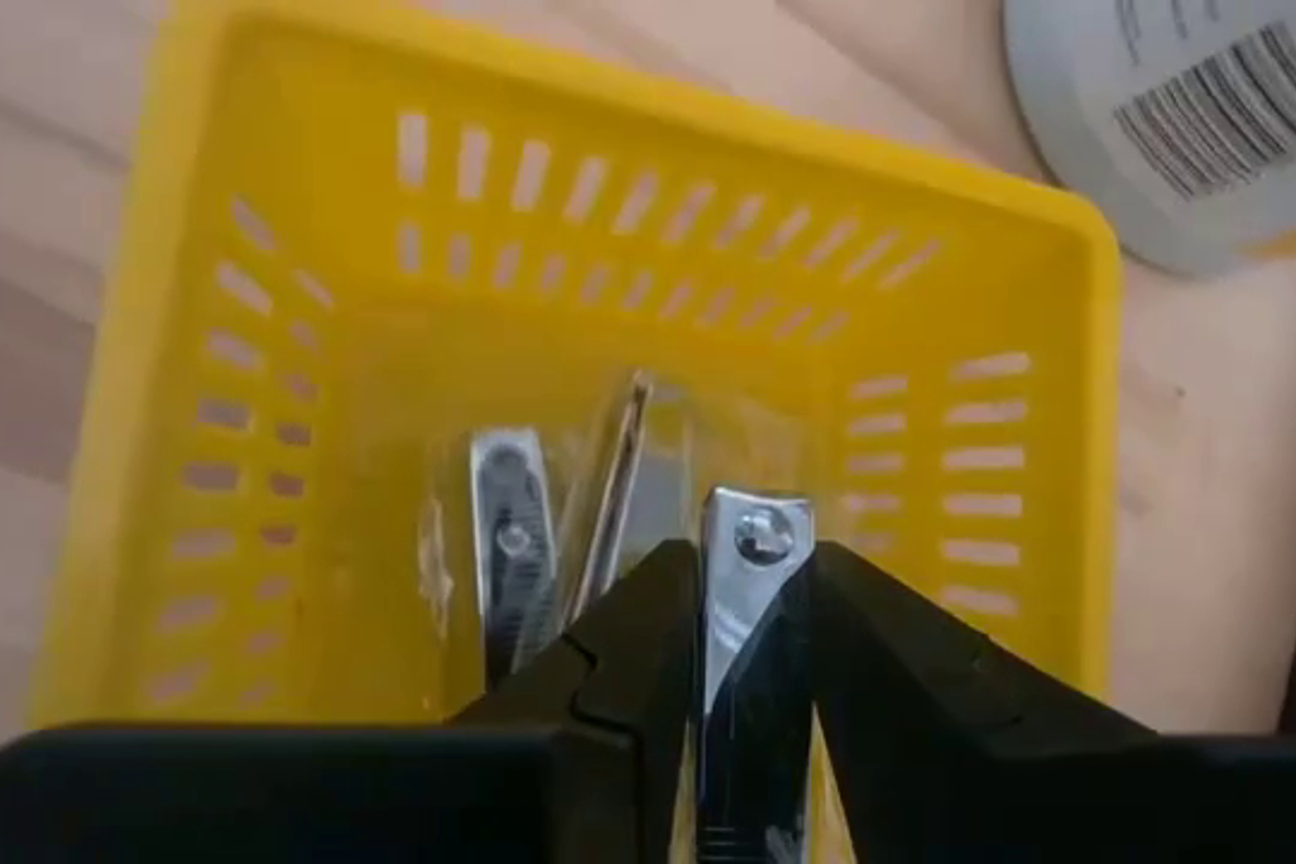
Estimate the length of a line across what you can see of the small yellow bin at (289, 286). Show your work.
Physical span ≈ 11.4 cm
Edges: (97, 363), (1114, 363)
Apparent span = 1114 − 97 = 1017 px
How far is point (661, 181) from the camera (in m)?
0.098
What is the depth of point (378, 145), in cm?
9.0
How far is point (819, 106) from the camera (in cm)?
16.1
